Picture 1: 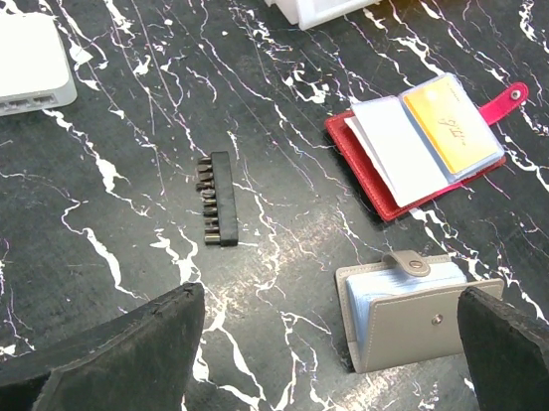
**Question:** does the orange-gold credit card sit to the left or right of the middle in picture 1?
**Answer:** Right.

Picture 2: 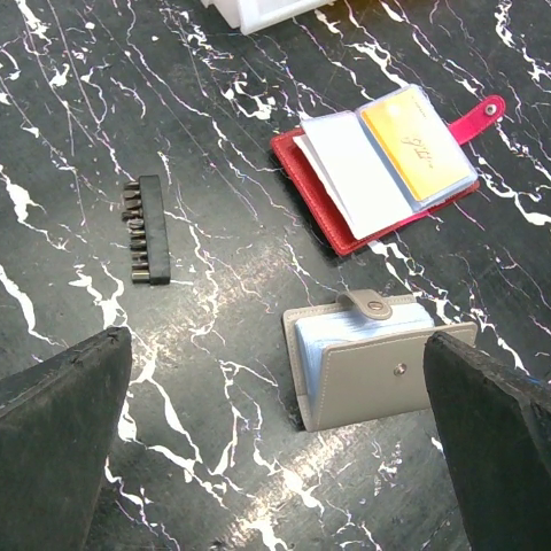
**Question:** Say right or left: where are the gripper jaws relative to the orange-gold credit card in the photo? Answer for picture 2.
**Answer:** Left.

